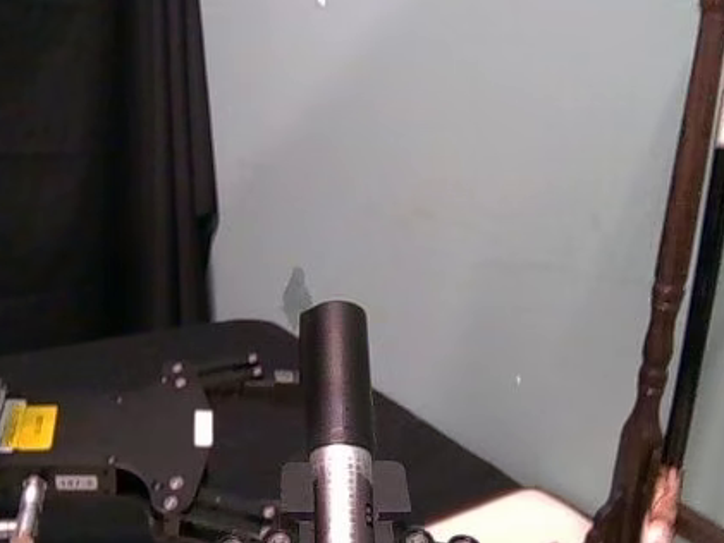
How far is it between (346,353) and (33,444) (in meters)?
0.186

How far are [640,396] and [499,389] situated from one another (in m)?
0.214

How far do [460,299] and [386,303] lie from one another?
0.316 ft

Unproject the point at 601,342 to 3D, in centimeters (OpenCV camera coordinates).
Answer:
(15.4, 4.6, 44.9)

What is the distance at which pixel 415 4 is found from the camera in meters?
0.545

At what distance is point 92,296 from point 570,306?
2.119 feet

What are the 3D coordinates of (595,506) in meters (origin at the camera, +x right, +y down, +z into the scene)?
(0.154, 0.156, 0.460)

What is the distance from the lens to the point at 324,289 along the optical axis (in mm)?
708

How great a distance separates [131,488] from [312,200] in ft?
1.461

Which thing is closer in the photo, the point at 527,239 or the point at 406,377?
the point at 527,239

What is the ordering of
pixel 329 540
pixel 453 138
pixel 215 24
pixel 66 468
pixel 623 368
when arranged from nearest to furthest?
pixel 329 540
pixel 66 468
pixel 623 368
pixel 453 138
pixel 215 24

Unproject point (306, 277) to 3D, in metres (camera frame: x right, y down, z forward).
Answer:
(-0.060, 0.006, 0.730)

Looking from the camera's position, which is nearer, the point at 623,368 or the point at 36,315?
the point at 623,368

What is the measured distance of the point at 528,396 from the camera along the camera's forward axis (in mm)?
503

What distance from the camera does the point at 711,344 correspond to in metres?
0.392

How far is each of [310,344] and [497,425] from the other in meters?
0.385

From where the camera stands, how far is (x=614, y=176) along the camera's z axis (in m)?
0.428

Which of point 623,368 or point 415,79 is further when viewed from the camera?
point 415,79

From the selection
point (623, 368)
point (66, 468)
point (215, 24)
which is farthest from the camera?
point (215, 24)

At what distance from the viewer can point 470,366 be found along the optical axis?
54.8 cm

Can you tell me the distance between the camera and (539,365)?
0.493 meters

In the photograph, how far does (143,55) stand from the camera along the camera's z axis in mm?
790

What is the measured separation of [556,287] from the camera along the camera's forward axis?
47.4cm
